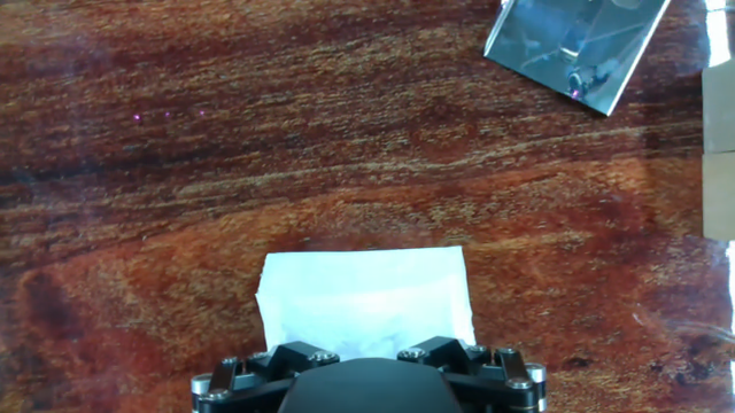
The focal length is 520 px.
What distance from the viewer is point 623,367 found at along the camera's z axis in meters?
0.374

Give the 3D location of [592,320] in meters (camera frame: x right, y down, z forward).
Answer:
(0.157, 0.076, 0.372)

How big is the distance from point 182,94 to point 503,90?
8.83 inches

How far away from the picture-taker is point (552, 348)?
1.222 feet

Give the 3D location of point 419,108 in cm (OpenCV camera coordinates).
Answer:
(3.4, -7.4, 36.4)

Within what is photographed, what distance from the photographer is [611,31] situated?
0.359m

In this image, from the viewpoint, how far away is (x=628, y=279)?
371 mm

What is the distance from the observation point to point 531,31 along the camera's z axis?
0.360 m

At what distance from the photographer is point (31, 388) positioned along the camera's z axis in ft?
1.211

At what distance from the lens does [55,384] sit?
36.9 cm

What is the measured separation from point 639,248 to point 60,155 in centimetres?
41.2

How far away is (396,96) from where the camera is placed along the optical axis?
0.364 meters

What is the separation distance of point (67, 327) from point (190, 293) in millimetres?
90

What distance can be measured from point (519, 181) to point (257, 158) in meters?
0.185

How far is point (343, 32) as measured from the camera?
0.361 meters

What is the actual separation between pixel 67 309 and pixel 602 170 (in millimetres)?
390

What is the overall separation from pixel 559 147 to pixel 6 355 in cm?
41.9

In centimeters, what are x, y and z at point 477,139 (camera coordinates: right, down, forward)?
(7.4, -5.3, 36.6)
